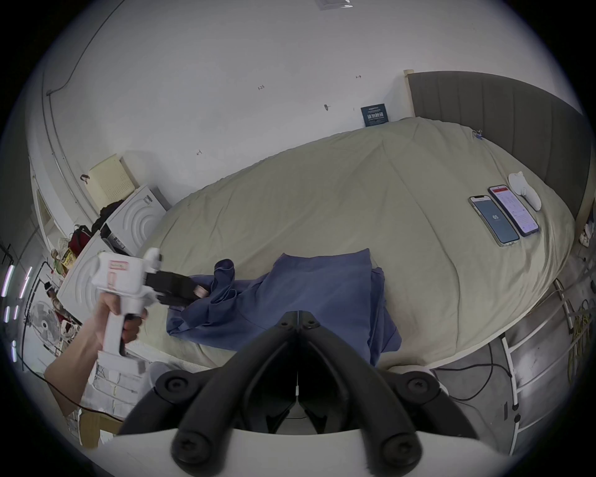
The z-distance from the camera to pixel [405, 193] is 357 mm.
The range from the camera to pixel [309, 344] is 74 mm.
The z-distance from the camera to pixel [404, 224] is 300 mm.
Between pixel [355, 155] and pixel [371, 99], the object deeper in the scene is pixel [371, 99].
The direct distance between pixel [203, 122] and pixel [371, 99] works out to 1172 mm.
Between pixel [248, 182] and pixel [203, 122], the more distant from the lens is pixel [203, 122].
